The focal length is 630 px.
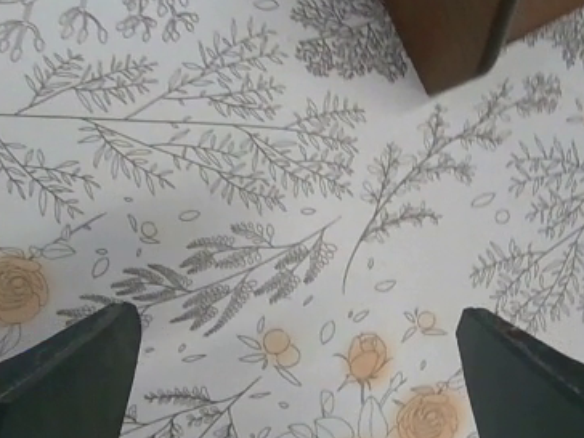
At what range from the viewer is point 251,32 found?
0.253 m

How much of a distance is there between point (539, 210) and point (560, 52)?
0.228 ft

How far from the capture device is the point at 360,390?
10.19 inches

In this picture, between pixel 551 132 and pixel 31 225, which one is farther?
pixel 551 132

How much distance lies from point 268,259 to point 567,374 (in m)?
0.165

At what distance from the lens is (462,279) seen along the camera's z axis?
265 mm

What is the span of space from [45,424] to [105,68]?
0.176m

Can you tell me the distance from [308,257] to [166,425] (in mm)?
88

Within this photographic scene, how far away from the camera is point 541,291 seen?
0.271 metres

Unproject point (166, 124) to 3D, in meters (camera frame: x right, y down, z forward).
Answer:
(-0.049, -0.037, 0.248)

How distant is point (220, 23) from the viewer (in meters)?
0.252

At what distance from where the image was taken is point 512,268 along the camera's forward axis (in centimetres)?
26.9

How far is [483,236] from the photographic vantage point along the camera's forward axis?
0.267 meters

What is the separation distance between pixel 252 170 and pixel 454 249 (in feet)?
0.299

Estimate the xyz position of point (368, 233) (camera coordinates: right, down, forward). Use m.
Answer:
(0.031, 0.006, 0.260)

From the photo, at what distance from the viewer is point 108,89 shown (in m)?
0.245

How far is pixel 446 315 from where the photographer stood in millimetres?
264

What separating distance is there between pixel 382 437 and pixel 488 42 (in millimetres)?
161

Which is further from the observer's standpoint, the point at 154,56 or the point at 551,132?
the point at 551,132

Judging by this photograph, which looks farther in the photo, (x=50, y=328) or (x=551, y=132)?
(x=551, y=132)

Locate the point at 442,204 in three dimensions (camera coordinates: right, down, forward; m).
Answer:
(0.063, -0.006, 0.264)
